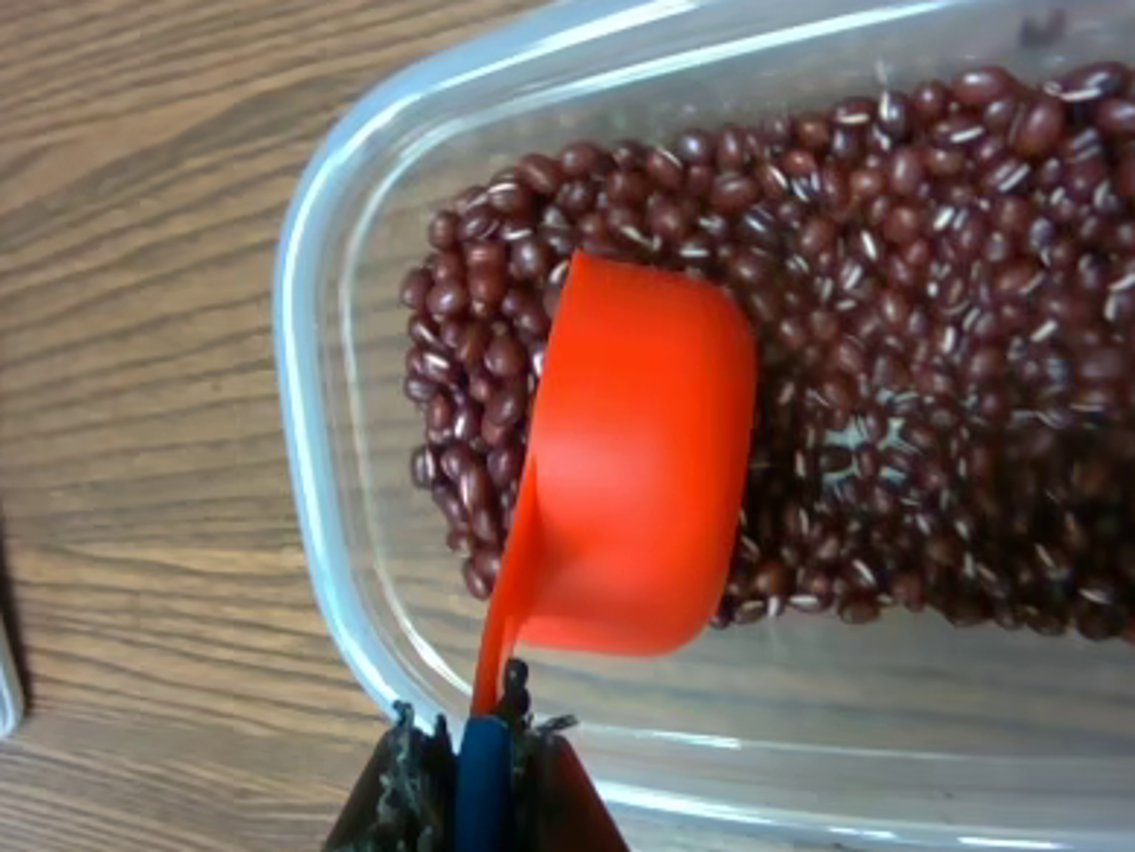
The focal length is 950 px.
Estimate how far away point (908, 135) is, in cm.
14.9
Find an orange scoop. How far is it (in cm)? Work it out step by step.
Pixel: (634, 479)
Edges: (595, 649), (678, 276)
Apparent size = √((678 - 595)² + (649 - 276)²) = 382 px
Physical size ≈ 5.8 cm
Depth = focal length · physical size / apparent size = 950 · 5.8 / 382 = 14.4 cm
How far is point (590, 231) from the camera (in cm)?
16.6
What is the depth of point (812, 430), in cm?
16.9
